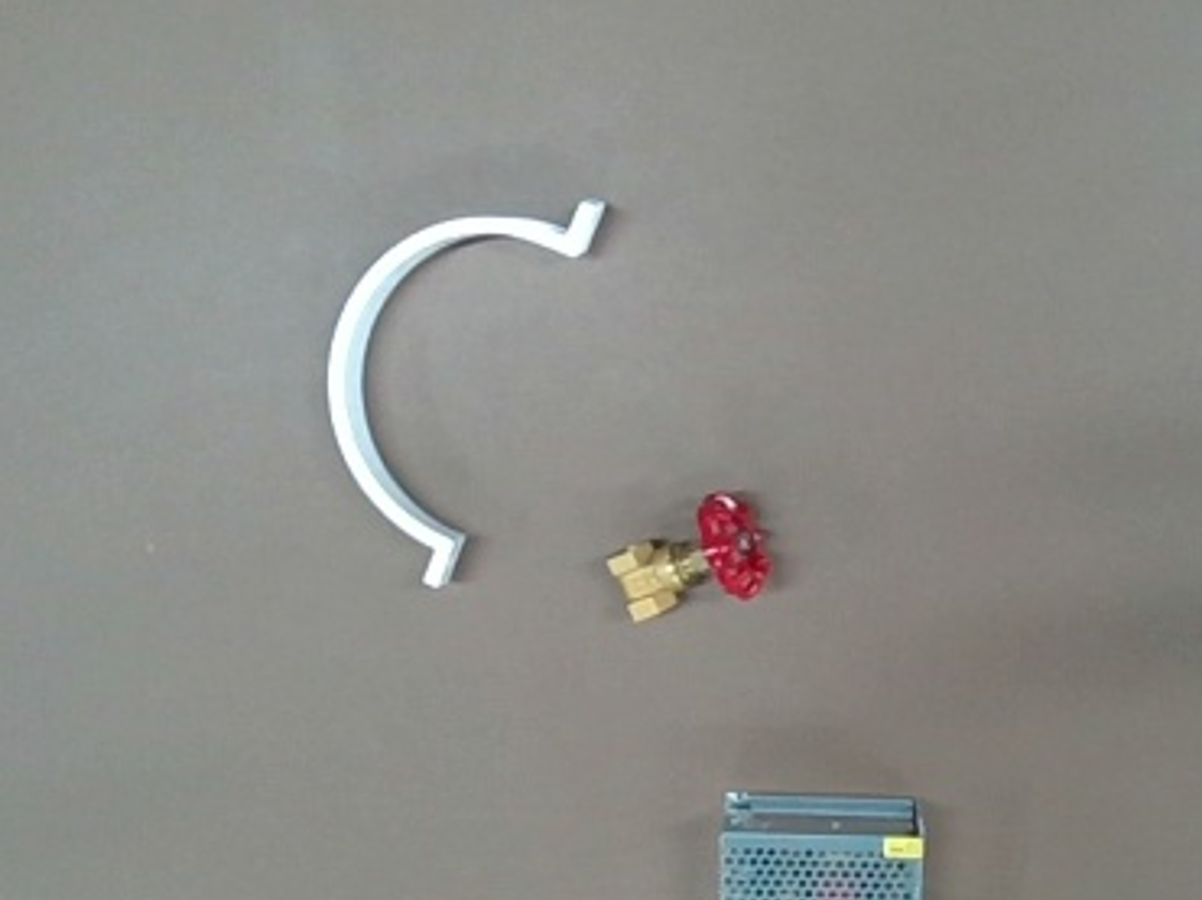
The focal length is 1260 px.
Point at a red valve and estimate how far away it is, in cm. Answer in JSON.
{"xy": [729, 527], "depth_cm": 58.3}
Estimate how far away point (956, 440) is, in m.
0.61
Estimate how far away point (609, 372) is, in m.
0.61
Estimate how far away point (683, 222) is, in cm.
59.6
